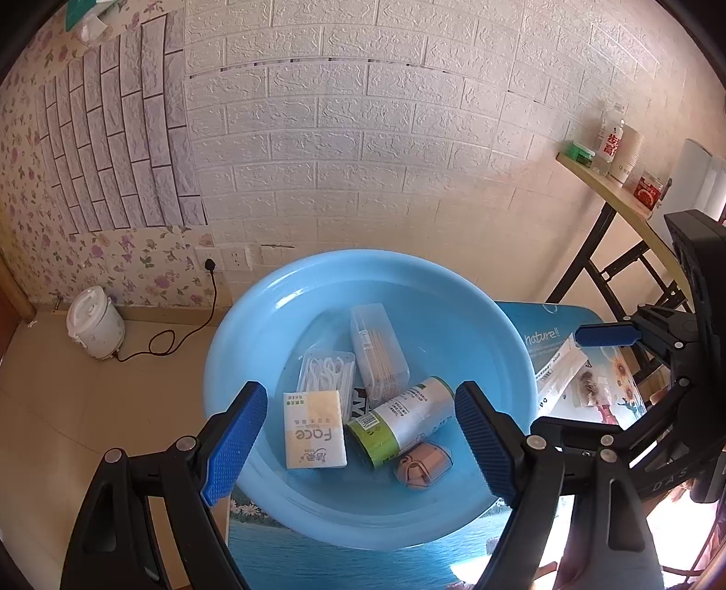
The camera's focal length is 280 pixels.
The z-distance from the camera to the point at [282, 138] is 21 in.
The distance between the lens and the point at [511, 436] is 3 in.
The point at [287, 522] is at a depth of 4 in.
Of the point at [281, 375] and the point at [307, 163], the camera is closer to the point at [281, 375].
The nearer to the camera, of the point at [164, 225] and the point at [250, 324], is the point at [250, 324].
